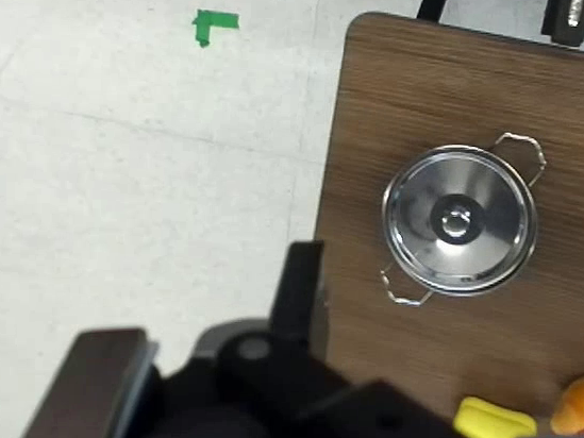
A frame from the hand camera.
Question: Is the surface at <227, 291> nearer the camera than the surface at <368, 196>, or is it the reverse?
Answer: The surface at <368, 196>

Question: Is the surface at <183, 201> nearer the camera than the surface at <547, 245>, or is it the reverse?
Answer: The surface at <547, 245>

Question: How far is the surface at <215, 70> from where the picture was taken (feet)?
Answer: 4.6 ft

